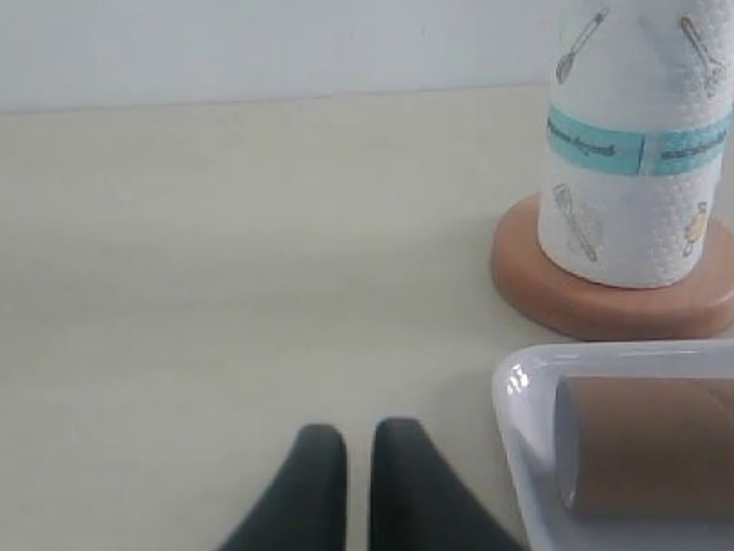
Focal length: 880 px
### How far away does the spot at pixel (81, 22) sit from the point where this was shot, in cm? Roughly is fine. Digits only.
63

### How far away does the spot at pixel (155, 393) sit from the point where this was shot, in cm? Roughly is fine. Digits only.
40

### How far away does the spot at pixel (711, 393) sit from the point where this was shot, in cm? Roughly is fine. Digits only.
32

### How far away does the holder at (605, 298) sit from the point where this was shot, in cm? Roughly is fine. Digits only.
42

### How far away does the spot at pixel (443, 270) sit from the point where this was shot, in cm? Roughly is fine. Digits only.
48

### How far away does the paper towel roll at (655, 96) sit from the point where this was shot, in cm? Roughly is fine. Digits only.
37

